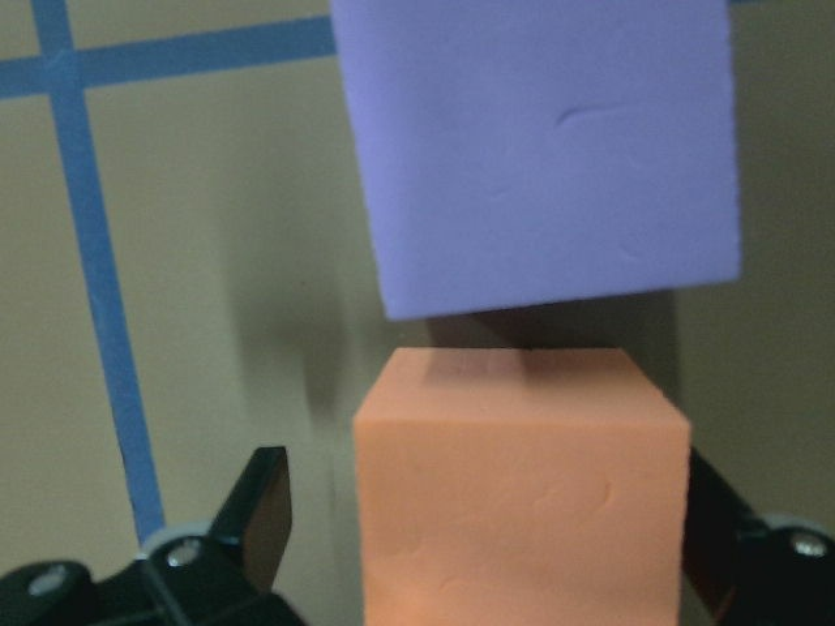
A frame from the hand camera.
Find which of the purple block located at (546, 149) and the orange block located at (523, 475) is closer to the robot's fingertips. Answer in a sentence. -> Given the purple block located at (546, 149) and the orange block located at (523, 475), the closer one to the gripper is the orange block.
